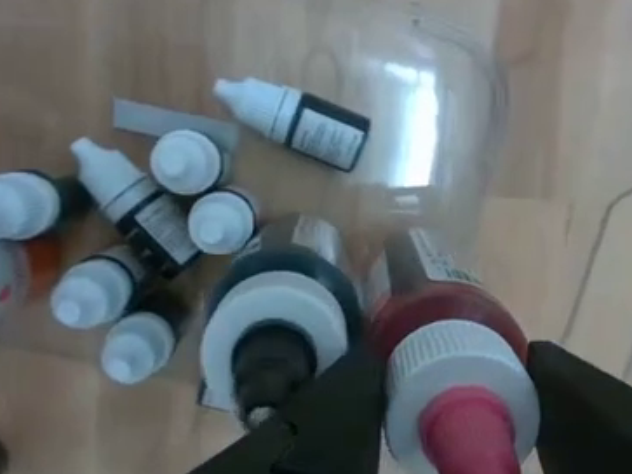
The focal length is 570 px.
Q1. After rotating the image 360 degrees, does the white cap at pixel x=13, y=206 appear to the left of the small white-capped bottle at pixel x=187, y=157?
(a) yes
(b) no
A1. (a)

Q2. Putting the white cap at pixel x=13, y=206 into the spot the red cap at pixel x=465, y=427 currently occupies means moving it which way in the image, left or right?
(a) left
(b) right
A2. (b)

Q3. Which way do you tap the red cap at pixel x=465, y=427, right or left in this view, to open the gap between it and the small white-capped bottle at pixel x=187, y=157?
(a) right
(b) left
A3. (a)

Q4. Zoomed in at the bottom of this image and scrolling up, which of the white cap at pixel x=13, y=206 or the red cap at pixel x=465, y=427 comes into view first?
(a) the red cap
(b) the white cap
A4. (a)

Q5. Suppose the red cap at pixel x=465, y=427 and the white cap at pixel x=13, y=206 were shifted, keeping their distances from the camera, so it looked straight through both. Which would be in front, the red cap at pixel x=465, y=427 or the white cap at pixel x=13, y=206?
(a) the white cap
(b) the red cap
A5. (b)

Q6. If a banner gradually covered the image from the top down, which of the red cap at pixel x=465, y=427 or the white cap at pixel x=13, y=206 would be hidden first?
(a) the white cap
(b) the red cap
A6. (a)

